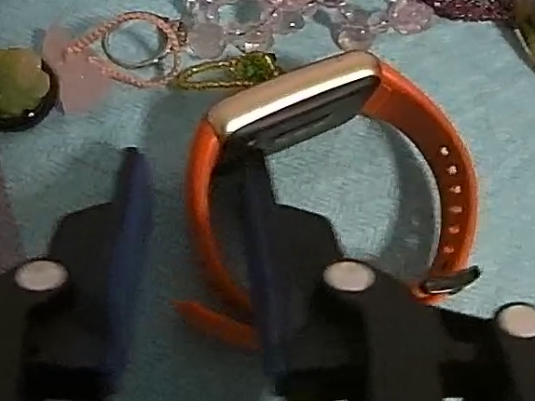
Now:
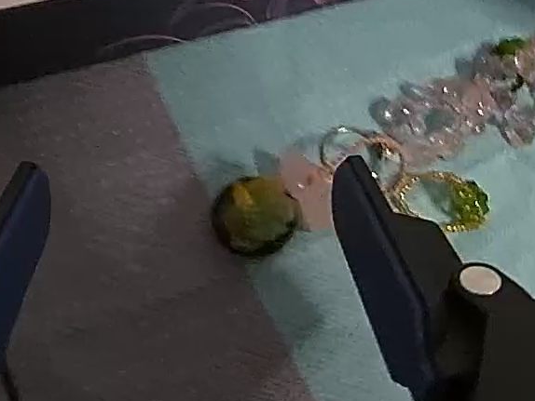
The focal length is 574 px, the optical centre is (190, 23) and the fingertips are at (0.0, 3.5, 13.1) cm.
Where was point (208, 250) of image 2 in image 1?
out of view
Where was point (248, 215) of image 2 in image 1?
out of view
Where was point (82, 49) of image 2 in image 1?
out of view
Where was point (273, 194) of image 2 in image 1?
[24, 66]
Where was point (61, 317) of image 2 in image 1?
out of view
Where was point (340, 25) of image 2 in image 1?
out of view
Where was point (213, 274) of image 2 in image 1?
out of view
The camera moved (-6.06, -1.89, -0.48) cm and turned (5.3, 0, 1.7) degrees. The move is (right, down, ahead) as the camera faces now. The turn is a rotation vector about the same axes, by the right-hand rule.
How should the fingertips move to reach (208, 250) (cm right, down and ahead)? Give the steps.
Same point in image 1: out of view, so can't triangulate
Depth: about 13.6 cm
Right of the camera: about 0.5 cm
Down from the camera: about 5.7 cm
Offset = (right, down, depth) - fingertips = (0.5, 5.7, 13.6) - (0.0, 3.5, 13.1) = (0.5, 2.2, 0.5) cm
Between the fingers? no
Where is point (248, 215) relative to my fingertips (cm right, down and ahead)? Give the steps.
Same point in image 1: out of view, so can't triangulate
Depth: about 13.1 cm
Right of the camera: about 1.4 cm
Down from the camera: about 4.6 cm
Offset = (right, down, depth) - fingertips = (1.4, 4.6, 13.1) - (0.0, 3.5, 13.1) = (1.4, 1.1, 0.0) cm
Between the fingers? maybe
